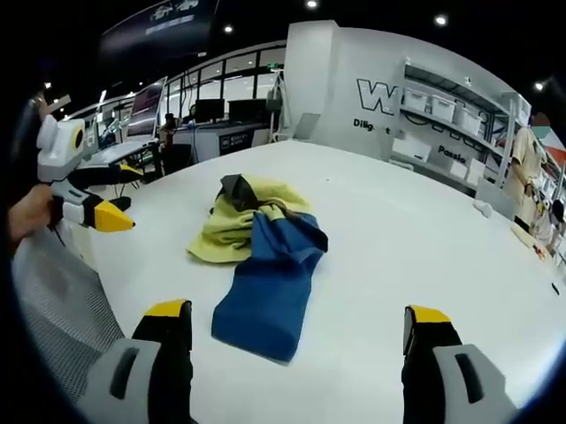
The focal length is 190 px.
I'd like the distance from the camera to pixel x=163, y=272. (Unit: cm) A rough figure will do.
Pixel x=163, y=272 sits about 19cm away.
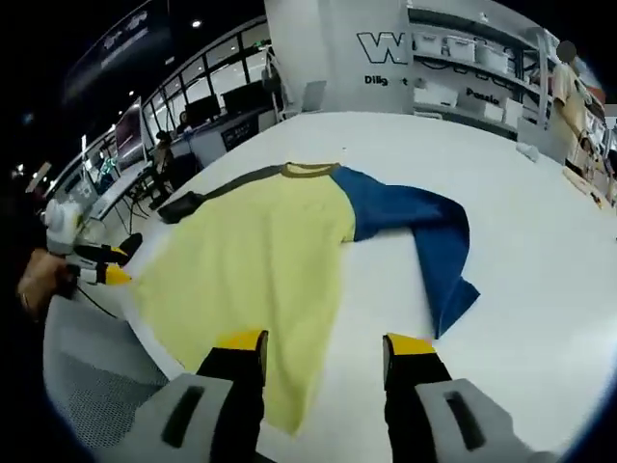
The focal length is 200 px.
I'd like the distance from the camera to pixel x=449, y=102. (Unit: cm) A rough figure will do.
Pixel x=449, y=102 sits about 138cm away.
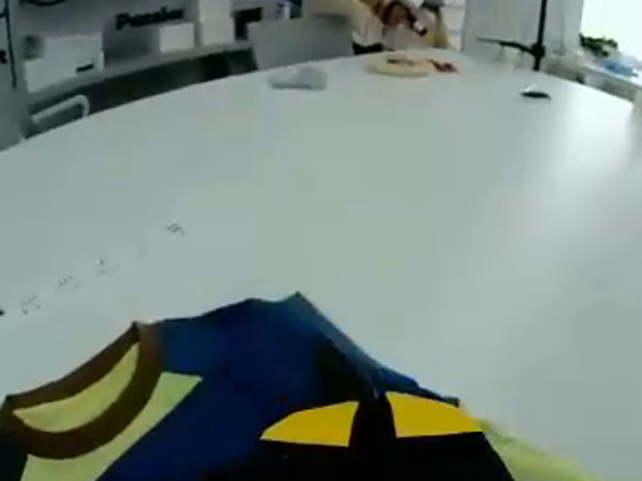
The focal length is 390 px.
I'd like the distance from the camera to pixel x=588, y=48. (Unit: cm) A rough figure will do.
Pixel x=588, y=48 sits about 269cm away.
